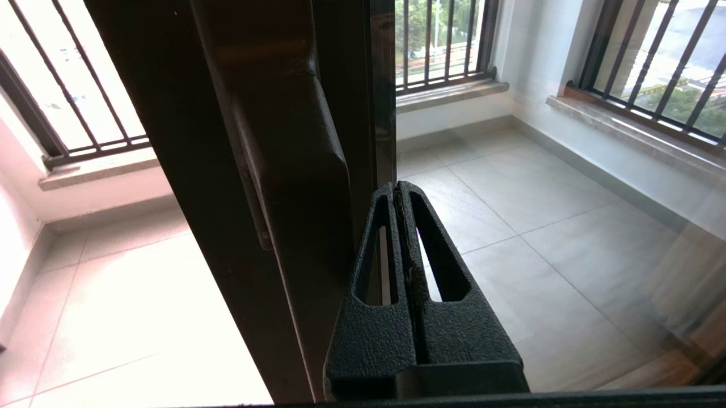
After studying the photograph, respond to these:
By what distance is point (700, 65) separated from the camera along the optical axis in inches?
52.23

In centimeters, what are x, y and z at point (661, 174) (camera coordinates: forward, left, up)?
(143.3, -116.5, 11.1)

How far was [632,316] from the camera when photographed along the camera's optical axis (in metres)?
1.195

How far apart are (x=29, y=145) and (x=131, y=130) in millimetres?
349

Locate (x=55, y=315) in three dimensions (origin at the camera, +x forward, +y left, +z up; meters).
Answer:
(1.261, 1.073, -0.394)

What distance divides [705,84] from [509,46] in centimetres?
85.4

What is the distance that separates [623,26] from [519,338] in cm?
136.7

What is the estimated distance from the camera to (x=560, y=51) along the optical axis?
1684mm

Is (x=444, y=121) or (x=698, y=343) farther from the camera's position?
(x=444, y=121)

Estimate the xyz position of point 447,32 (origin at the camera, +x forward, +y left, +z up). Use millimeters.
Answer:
(1816, -407, 845)

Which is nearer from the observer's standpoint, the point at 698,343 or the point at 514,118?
the point at 698,343

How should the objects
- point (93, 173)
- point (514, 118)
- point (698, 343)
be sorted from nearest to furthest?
point (698, 343) → point (93, 173) → point (514, 118)

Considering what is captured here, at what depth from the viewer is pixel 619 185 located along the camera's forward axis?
159.1 cm

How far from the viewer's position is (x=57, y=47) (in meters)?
1.332

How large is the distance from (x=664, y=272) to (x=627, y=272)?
105 millimetres

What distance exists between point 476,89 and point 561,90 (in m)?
0.413

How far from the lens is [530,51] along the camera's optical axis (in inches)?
73.14

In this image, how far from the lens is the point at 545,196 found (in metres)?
1.619

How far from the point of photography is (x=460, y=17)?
71.48 inches

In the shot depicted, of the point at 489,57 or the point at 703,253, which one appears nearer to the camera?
the point at 703,253

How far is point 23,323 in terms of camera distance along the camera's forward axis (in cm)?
123.9

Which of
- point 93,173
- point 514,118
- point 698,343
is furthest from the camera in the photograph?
point 514,118

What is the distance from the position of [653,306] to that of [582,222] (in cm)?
39.5
